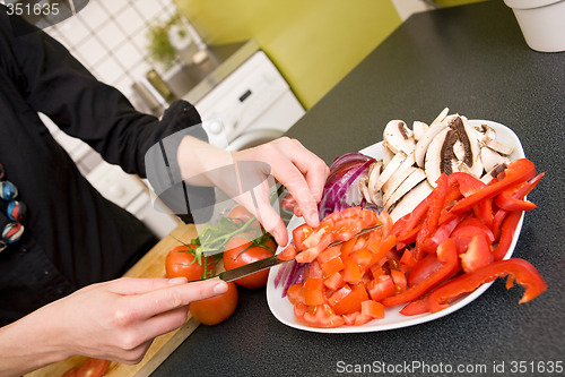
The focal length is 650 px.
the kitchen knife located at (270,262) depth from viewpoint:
27.1 in
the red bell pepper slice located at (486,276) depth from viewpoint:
22.7 in
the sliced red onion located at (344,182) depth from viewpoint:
30.0 in
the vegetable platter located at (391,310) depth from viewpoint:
25.4 in
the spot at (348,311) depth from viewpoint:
26.1 in
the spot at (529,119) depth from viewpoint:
30.7 in
